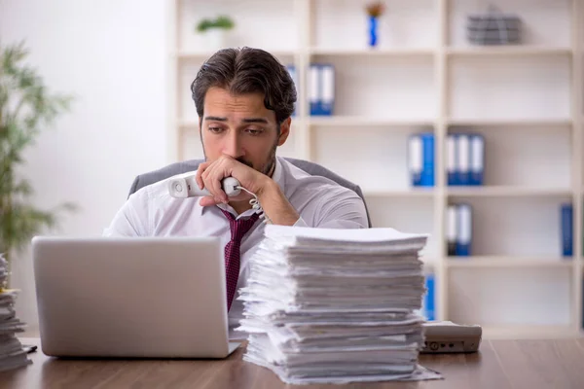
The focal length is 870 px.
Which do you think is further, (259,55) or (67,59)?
(67,59)

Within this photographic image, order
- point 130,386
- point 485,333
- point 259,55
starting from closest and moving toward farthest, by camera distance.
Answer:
point 130,386, point 259,55, point 485,333

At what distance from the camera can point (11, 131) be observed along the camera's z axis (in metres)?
4.73

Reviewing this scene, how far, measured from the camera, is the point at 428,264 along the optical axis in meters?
4.66

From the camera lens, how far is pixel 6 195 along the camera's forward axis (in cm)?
489

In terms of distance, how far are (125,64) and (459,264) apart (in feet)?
7.20

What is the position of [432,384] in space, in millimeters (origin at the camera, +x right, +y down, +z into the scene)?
(216, 292, 1329)

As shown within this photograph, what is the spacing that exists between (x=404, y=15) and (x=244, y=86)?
2625 millimetres

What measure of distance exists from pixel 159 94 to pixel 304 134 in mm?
957

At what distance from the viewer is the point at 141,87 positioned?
496 centimetres

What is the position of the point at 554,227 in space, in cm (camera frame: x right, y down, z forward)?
(142, 18, 467)

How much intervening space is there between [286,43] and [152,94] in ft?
2.78

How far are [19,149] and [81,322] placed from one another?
3451 millimetres

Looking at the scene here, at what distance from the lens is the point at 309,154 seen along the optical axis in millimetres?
4609

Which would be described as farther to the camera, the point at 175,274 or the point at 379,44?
the point at 379,44

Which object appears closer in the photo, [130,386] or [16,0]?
[130,386]

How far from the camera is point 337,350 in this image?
52.2 inches

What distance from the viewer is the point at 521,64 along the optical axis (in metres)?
4.64

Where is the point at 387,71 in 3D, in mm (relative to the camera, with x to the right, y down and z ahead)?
(518, -665, 4676)

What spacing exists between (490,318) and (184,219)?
277 cm

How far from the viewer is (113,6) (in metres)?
4.98

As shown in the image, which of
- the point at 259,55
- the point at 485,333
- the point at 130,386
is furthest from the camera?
the point at 485,333

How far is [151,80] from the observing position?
4.95 meters
